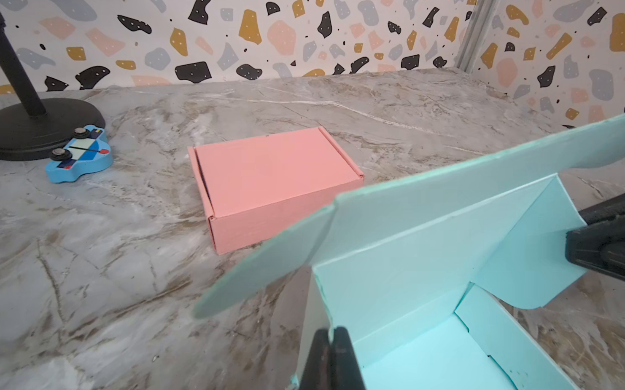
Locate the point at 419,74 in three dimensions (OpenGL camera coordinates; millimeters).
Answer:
(251, 260, -635)

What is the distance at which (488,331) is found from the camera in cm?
20.4

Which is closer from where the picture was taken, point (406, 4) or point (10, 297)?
point (10, 297)

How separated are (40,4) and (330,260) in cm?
55.3

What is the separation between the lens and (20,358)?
7.76 inches

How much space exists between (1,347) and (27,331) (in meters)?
0.013

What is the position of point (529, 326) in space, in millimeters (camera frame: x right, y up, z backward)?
(183, -103, -230)

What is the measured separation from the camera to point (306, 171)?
0.935ft

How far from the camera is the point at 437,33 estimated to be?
66.9 cm

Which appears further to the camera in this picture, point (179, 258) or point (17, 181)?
point (17, 181)

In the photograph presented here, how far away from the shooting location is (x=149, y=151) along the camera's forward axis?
14.04 inches

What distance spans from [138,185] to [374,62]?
21.73 inches

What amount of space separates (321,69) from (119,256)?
0.509 meters

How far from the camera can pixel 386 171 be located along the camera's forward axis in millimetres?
367

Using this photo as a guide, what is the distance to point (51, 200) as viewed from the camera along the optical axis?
0.292 m

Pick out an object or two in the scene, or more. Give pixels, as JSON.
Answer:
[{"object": "lid", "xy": [435, 201]}]

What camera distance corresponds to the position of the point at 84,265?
0.246 metres

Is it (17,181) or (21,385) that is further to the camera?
(17,181)
